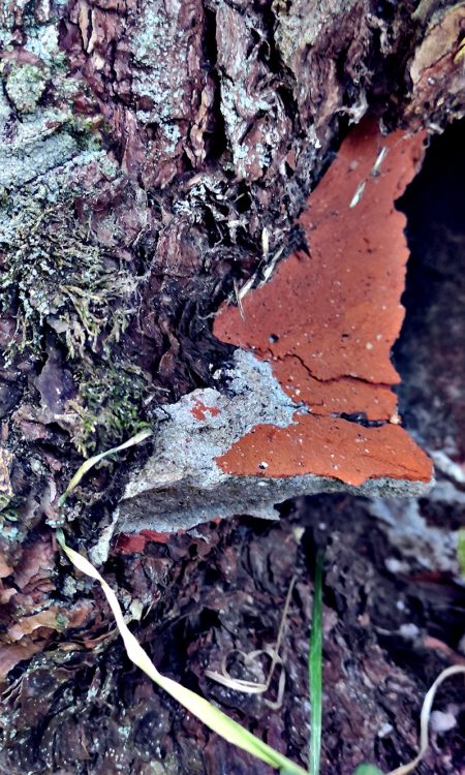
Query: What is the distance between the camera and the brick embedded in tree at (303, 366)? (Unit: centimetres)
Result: About 21.3 cm from the camera.
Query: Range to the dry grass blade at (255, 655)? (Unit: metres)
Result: I'd say 0.218 m.
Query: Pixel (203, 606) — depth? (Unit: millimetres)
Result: It's roughly 215 mm from the lens.
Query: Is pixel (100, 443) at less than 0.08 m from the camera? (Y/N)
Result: N.
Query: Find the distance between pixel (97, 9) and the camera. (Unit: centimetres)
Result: 17.2 cm or so.
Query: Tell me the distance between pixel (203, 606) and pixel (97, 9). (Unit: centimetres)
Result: Approximately 14.7 cm.
